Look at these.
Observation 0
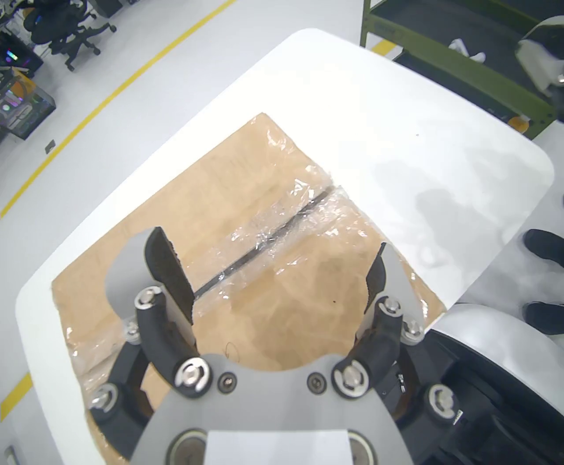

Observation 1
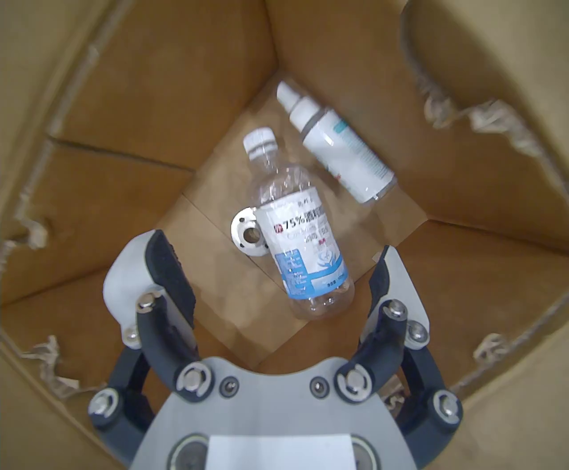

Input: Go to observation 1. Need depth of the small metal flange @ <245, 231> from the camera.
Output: 0.245 meters
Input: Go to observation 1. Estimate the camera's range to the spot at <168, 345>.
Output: 0.068 meters
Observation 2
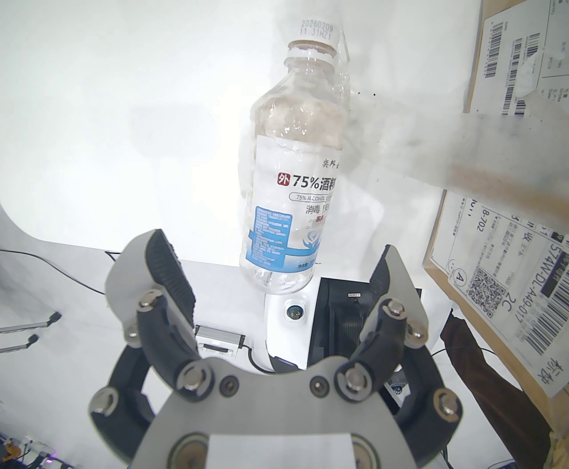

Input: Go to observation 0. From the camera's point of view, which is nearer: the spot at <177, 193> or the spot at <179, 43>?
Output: the spot at <177, 193>
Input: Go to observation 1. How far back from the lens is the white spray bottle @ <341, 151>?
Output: 0.185 meters
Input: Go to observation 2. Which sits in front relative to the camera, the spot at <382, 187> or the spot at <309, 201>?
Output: the spot at <309, 201>
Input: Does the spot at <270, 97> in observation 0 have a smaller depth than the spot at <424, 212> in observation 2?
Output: no
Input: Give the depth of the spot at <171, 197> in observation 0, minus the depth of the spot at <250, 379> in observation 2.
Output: 0.157 meters
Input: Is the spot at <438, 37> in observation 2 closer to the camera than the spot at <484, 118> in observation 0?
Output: yes
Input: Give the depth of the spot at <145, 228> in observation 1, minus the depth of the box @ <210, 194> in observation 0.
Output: 0.036 meters
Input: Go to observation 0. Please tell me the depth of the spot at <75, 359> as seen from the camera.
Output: 0.189 meters
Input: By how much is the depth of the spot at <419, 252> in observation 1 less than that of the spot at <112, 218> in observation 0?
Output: 0.252 meters
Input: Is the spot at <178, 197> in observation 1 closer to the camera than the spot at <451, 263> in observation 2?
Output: no
